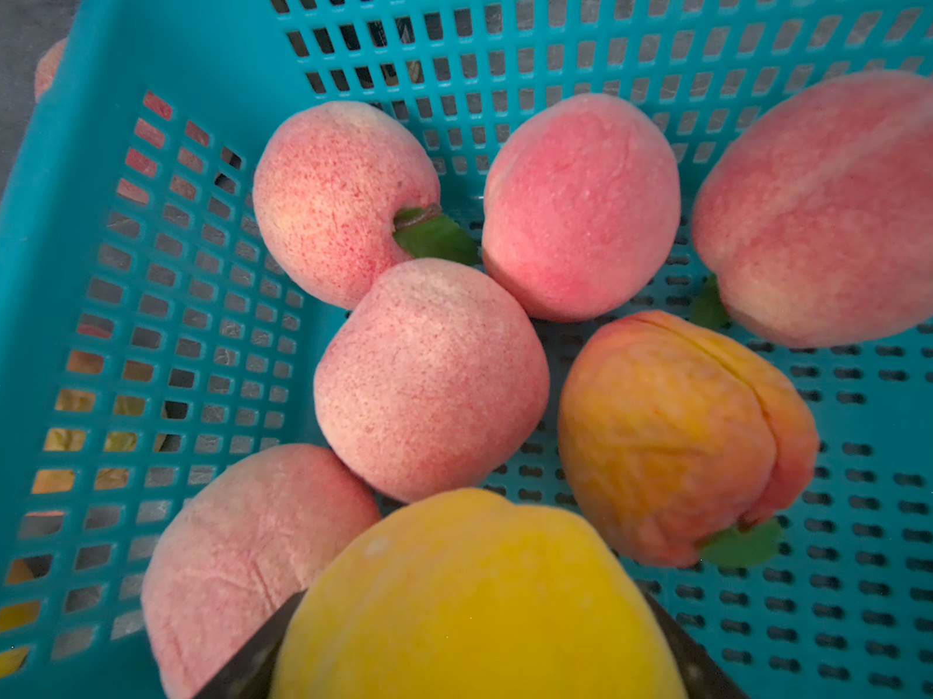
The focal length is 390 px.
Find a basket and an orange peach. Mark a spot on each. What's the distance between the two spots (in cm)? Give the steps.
Basket: pixel (42, 243), depth ≈ 10.7 cm
Orange peach: pixel (678, 436), depth ≈ 10.0 cm
Difference in the image plane ≈ 17.8 cm
Depth difference = 10.7 - 10.0 = 0.7 cm
Total distance = sqrt(difference in the image plane^2 + depth difference^2) = sqrt(17.8^2 + 0.7^2) = 17.8 cm
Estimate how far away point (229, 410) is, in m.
0.154
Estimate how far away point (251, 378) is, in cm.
16.3
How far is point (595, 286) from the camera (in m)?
0.127
